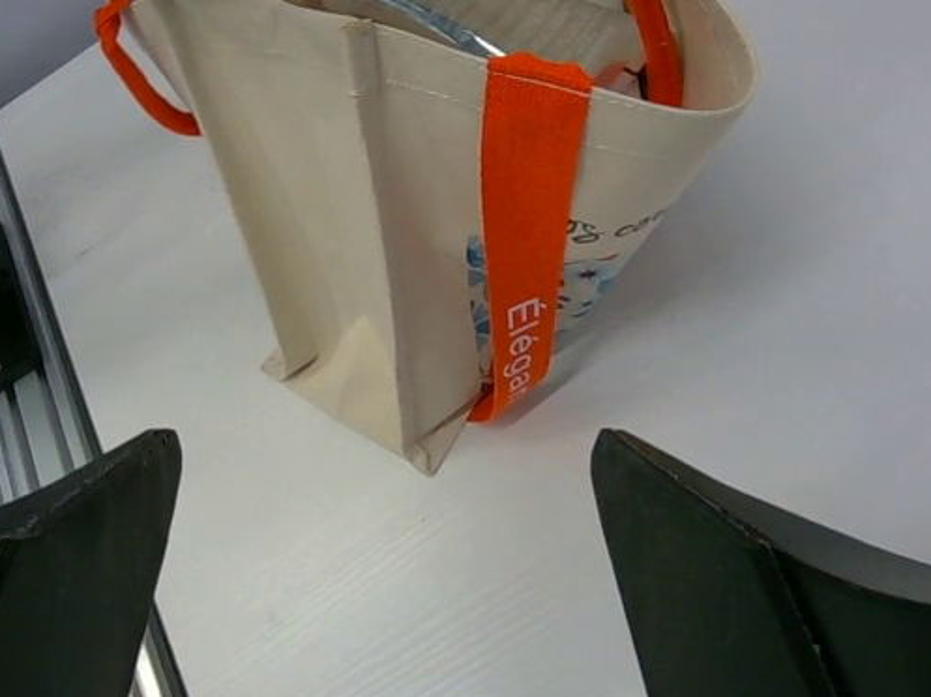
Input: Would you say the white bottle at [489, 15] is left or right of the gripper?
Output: Right
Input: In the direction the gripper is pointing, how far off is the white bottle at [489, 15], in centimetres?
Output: 30.2 centimetres
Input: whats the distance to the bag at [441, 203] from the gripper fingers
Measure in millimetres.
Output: 202 millimetres
